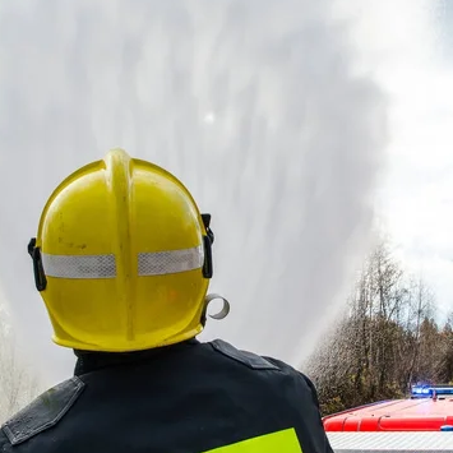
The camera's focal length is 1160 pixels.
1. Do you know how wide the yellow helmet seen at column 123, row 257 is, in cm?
approximately 23 centimeters
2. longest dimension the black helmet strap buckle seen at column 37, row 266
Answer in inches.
approximately 3 inches
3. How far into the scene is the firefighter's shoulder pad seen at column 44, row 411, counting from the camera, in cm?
approximately 144 centimeters
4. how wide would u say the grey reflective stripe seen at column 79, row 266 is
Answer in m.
approximately 0.03 meters
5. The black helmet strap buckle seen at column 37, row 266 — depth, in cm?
approximately 161 centimeters
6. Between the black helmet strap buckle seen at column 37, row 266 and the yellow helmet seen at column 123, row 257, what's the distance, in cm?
approximately 16 centimeters
